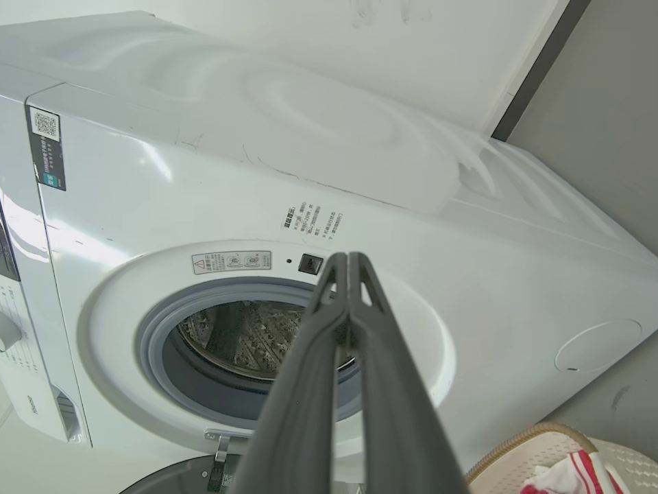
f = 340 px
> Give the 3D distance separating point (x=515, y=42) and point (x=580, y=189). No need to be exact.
Estimated: 39 cm.
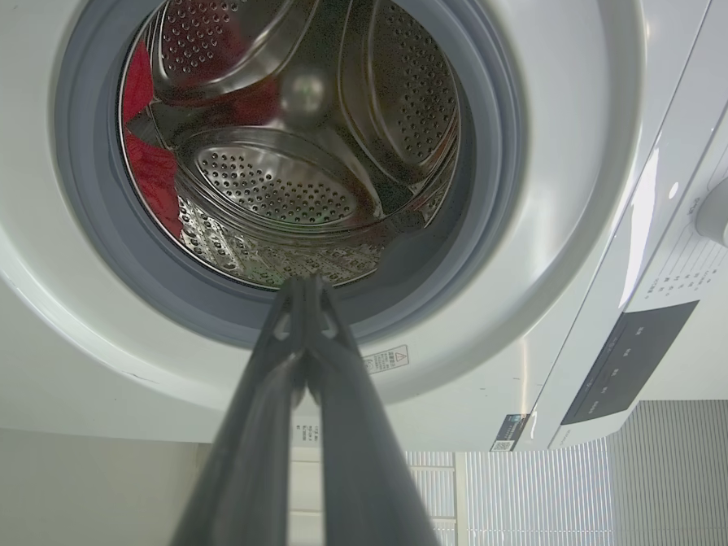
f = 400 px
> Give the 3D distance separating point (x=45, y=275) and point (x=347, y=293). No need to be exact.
Estimated: 29 cm.
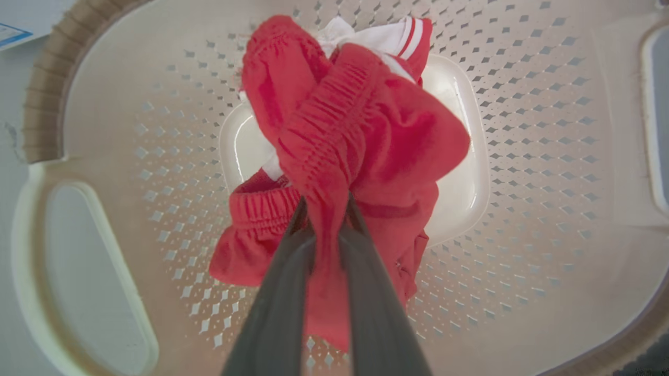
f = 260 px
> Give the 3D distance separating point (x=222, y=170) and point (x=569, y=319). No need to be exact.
Estimated: 27 cm.
